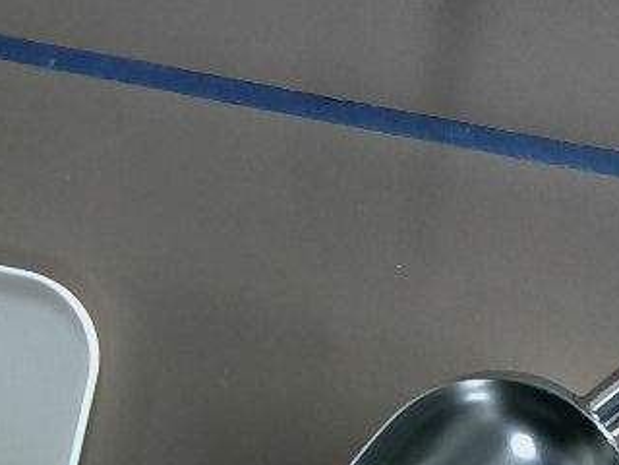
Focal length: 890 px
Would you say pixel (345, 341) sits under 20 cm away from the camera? no
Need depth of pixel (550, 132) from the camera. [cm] 34.8 cm
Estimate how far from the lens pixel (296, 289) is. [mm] 362 mm
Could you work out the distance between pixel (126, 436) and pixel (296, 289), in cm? 9.0 cm
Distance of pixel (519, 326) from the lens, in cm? 34.6 cm
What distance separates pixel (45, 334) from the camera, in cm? 37.3 cm
